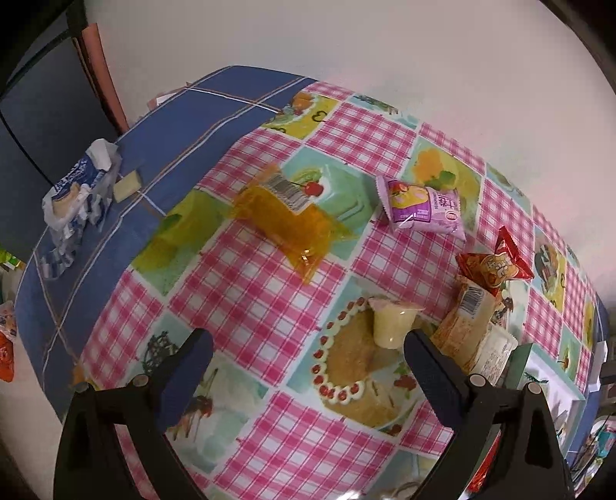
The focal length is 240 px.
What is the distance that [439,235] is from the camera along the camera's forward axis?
0.784 feet

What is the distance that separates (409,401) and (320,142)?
31.2cm

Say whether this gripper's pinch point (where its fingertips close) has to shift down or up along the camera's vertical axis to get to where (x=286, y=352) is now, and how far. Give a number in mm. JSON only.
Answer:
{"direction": "down", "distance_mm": 39}

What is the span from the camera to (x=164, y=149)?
269 millimetres

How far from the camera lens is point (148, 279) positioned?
0.20 meters

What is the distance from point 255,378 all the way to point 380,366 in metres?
0.11

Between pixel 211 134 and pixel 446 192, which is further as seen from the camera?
pixel 211 134

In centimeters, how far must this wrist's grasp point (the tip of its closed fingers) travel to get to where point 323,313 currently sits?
7.3

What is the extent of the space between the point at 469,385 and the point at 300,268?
0.545 ft

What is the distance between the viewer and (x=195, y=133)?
0.925 ft

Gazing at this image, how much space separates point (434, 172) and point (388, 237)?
135 mm

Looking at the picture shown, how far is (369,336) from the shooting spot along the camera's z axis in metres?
0.20

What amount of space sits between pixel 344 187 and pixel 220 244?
14.7 centimetres

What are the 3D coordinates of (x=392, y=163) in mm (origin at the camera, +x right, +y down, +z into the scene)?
(111, -130, 272)

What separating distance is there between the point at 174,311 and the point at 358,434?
198mm

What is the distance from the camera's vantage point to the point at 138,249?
8.28 inches

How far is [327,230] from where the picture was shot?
0.19 m

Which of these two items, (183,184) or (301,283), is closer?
(301,283)

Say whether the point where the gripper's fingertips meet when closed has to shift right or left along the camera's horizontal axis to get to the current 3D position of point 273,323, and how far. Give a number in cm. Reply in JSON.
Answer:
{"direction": "left", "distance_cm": 2.8}

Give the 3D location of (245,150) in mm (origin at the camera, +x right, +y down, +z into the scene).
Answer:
(-78, -143, 266)

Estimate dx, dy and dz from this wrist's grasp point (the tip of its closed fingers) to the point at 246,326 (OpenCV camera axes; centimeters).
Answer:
(-5.1, 1.9, 6.2)

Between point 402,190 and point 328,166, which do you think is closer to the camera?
point 402,190

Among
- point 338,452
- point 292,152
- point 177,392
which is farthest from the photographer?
point 292,152

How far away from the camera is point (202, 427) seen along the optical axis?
0.508 feet

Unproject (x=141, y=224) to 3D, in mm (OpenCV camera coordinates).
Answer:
(-190, -45, 222)

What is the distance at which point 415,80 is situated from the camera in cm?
25.8

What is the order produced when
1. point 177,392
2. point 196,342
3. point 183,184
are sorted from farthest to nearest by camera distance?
point 183,184 > point 196,342 > point 177,392
